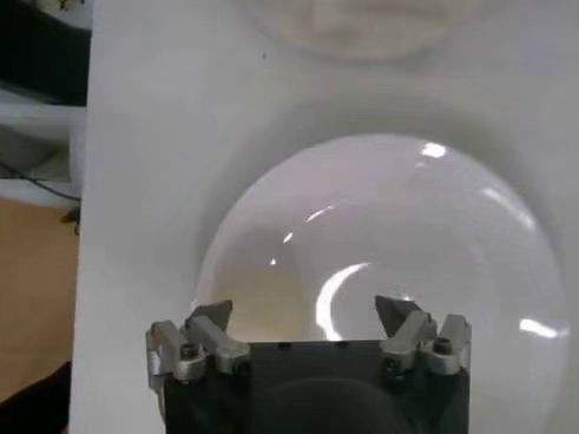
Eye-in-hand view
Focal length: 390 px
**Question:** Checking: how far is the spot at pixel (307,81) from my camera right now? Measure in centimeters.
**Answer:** 35.9 centimeters.

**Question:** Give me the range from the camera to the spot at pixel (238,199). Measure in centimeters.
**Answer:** 32.7 centimeters.

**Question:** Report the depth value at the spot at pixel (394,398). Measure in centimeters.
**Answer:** 12.8 centimeters.

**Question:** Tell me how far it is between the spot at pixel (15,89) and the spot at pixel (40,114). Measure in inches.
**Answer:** 3.9 inches.

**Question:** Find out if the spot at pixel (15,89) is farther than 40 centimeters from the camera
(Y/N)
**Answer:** Y.

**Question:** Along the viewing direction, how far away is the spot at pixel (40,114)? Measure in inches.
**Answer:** 34.0 inches.

